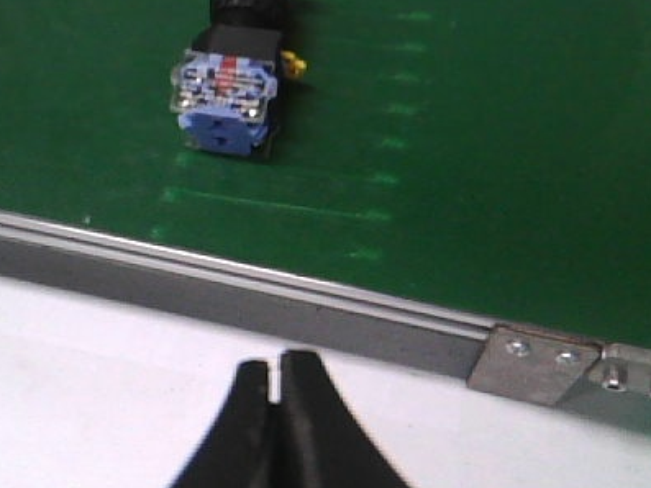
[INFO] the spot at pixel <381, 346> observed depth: 315 millimetres
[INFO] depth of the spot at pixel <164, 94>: 294 millimetres
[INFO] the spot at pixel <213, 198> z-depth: 279 millimetres
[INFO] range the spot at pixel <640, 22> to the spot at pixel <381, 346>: 157 millimetres
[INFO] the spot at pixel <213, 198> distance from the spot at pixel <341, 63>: 73 millimetres
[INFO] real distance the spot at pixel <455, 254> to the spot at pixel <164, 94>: 120 millimetres
